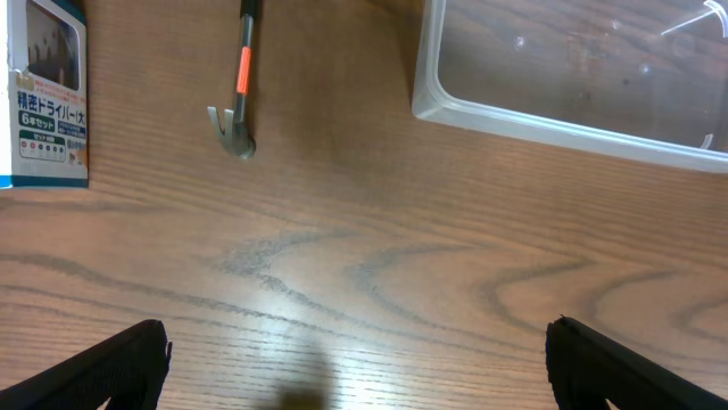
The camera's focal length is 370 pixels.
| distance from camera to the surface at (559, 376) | 9 cm |
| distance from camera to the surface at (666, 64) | 33 cm |
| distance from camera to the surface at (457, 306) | 32 cm |
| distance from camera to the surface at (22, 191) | 28 cm |
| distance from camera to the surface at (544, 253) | 33 cm |
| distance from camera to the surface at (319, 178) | 30 cm |
